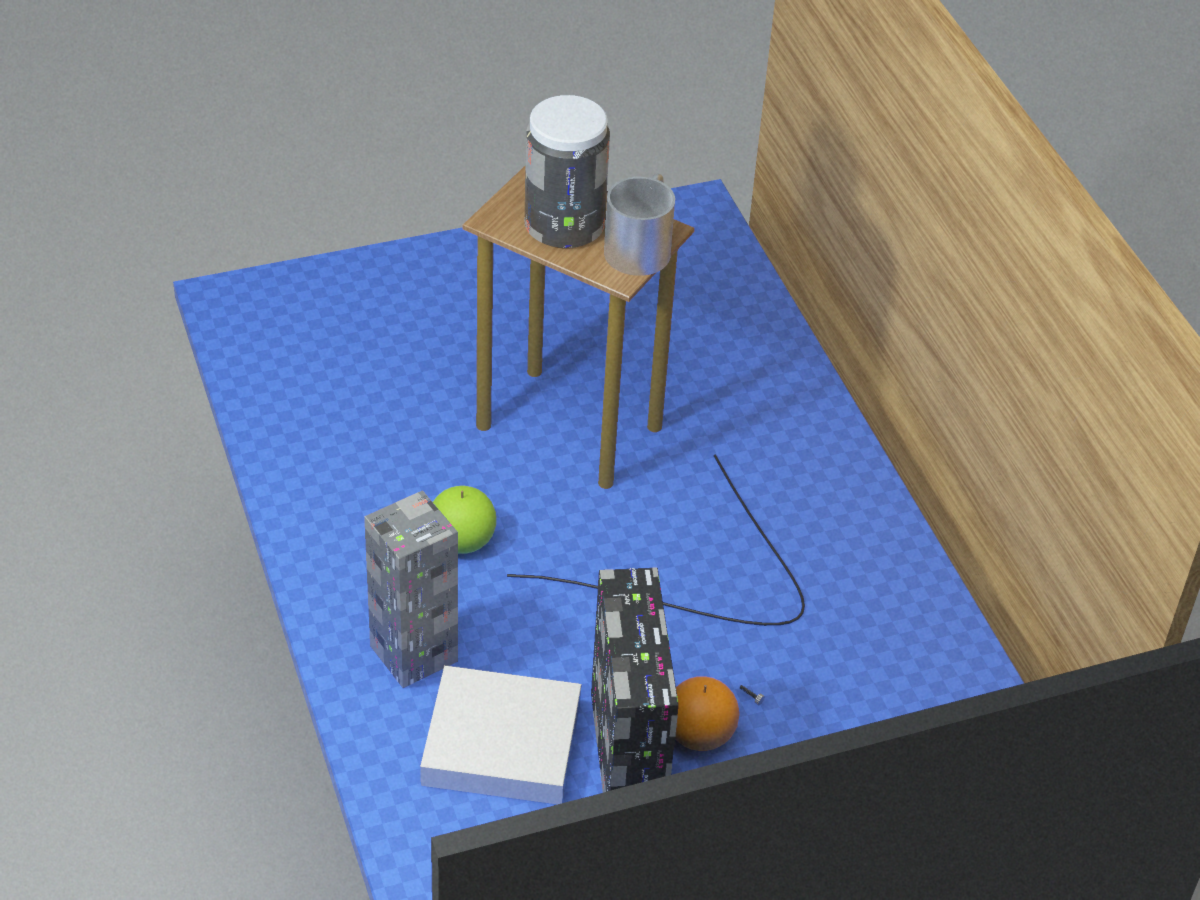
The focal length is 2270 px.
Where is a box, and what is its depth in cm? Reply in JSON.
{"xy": [501, 735], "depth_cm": 234.5}
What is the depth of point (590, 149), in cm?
237.8
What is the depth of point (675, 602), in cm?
252.7
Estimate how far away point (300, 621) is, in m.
2.485
